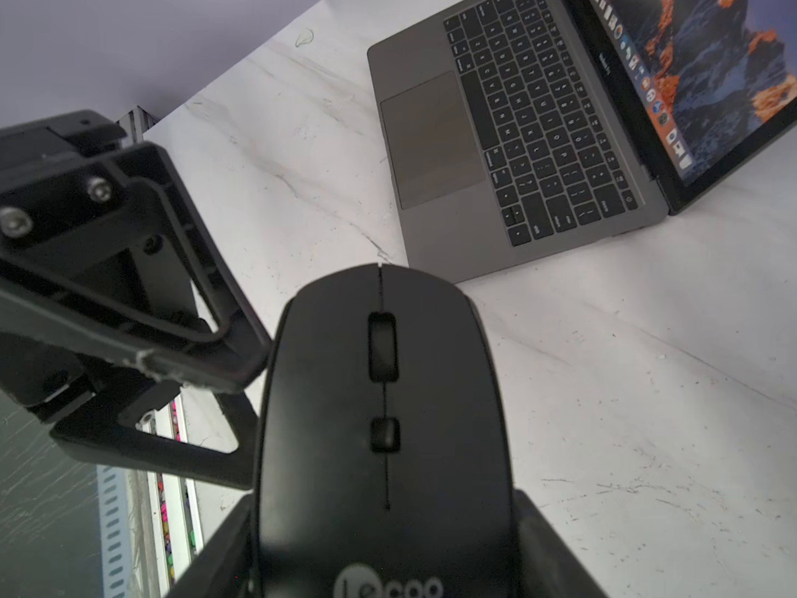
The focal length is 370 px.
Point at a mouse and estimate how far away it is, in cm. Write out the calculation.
Location: (386, 528)
Edges: (257, 452), (508, 452)
Apparent size = 508 - 257 = 251 px
Physical size ≈ 5.5 cm
Distance = focal length * physical size / apparent size = 370 * 5.5 / 251 = 8.1 cm
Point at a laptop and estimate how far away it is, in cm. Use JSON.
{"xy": [573, 102], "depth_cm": 34.4}
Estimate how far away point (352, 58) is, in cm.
47.0
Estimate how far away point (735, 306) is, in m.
0.271
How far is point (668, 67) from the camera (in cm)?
28.0
